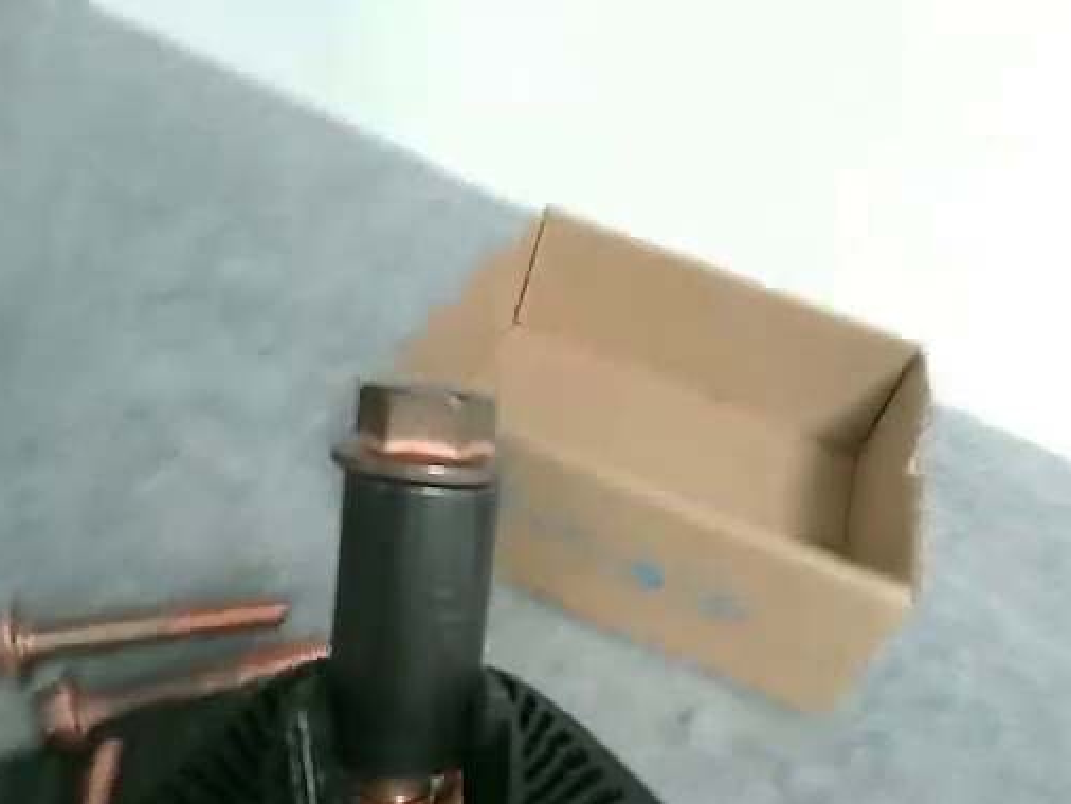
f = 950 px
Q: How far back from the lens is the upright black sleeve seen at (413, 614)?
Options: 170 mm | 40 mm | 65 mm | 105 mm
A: 105 mm
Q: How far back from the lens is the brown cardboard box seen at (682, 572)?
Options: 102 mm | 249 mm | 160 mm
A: 249 mm
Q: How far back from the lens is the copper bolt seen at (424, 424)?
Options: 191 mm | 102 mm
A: 102 mm
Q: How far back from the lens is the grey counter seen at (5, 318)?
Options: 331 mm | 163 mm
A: 331 mm
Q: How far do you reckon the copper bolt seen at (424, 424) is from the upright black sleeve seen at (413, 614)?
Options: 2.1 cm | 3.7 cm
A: 2.1 cm
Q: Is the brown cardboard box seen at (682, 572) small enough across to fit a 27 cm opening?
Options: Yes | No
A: Yes
